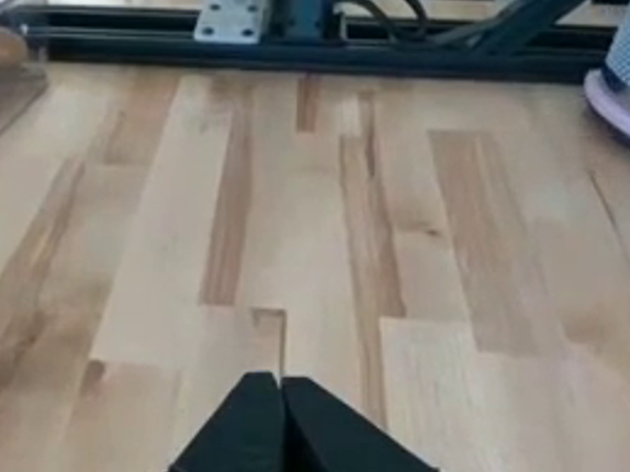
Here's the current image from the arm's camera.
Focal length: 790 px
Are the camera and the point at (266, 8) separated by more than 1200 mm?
No

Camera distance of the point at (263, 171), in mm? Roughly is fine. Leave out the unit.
485

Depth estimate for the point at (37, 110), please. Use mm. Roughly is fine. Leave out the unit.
532

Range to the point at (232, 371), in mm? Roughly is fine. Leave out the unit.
346

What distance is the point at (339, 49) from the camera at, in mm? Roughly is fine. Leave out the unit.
606

